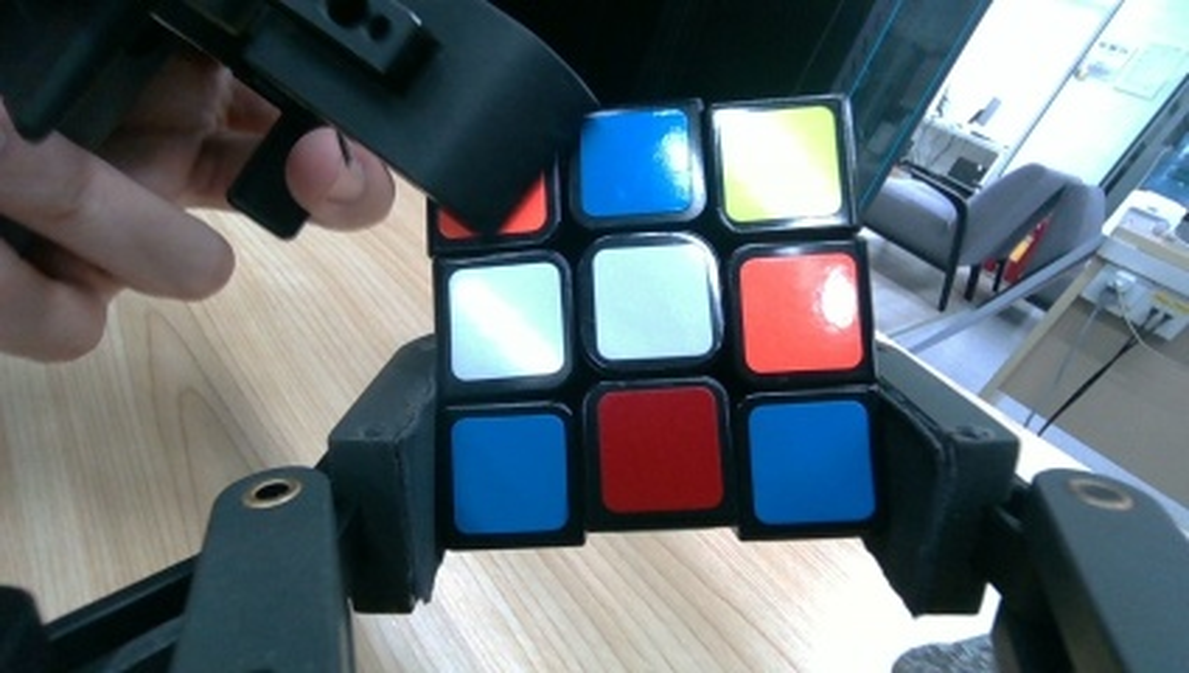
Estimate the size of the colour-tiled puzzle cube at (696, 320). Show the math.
Actual size ≈ 5.6 cm
Endpoints: (438, 330), (870, 314)
Size in the image = √((870 - 438)² + (330 - 314)²) = 432 px
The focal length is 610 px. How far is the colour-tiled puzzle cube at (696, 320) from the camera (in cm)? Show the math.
Distance from the camera = focal length · actual size / size in the image = 610 · 5.6 / 432 = 7.9 cm
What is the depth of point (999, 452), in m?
0.066
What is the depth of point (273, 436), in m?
0.209
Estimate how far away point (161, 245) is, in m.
0.125
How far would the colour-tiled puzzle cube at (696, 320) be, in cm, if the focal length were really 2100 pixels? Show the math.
Distance from the camera = focal length · actual size / size in the image = 2100 · 5.6 / 432 = 27.2 cm
